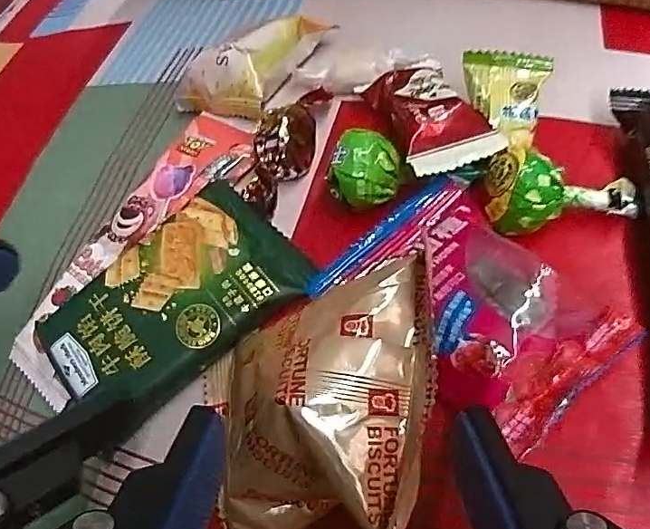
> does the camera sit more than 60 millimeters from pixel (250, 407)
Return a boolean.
true
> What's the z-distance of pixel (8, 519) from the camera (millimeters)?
95
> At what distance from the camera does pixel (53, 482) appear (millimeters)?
109
